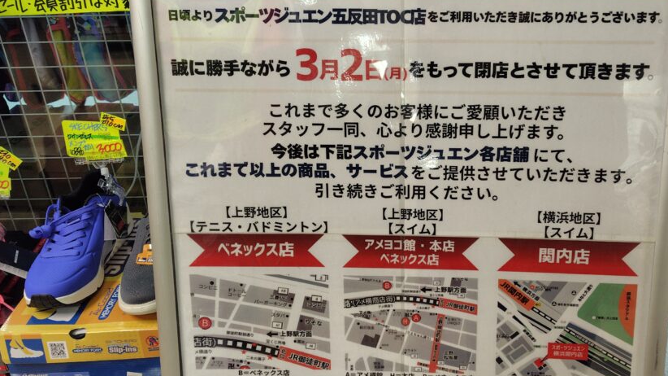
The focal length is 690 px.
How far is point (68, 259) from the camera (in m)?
1.04
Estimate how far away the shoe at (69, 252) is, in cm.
109.5
